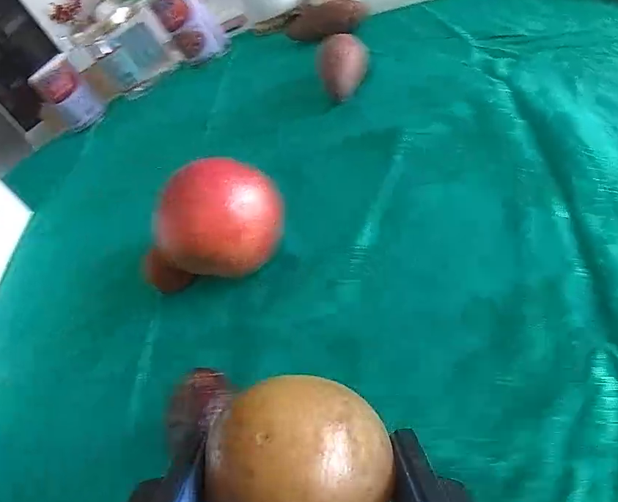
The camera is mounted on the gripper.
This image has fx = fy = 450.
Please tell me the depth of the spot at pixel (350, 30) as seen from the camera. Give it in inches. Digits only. 16.3
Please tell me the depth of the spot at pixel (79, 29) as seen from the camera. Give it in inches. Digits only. 103.8
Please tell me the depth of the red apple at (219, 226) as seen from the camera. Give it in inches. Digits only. 8.2
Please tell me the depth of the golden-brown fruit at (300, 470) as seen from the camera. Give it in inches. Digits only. 3.1
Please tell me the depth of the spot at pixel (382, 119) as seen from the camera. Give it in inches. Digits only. 11.6
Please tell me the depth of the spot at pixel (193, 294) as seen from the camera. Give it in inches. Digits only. 10.1
